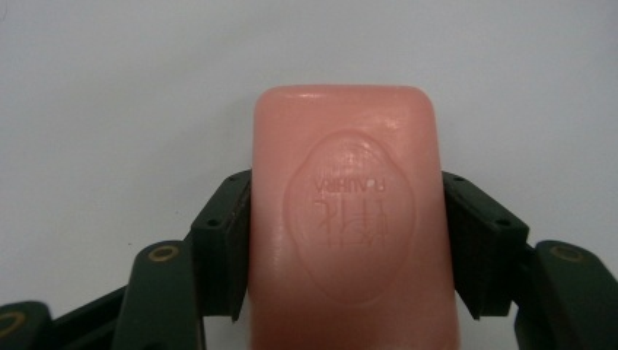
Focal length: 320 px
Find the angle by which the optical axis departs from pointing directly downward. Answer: 14 degrees.
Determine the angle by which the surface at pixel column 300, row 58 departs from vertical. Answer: 90 degrees.
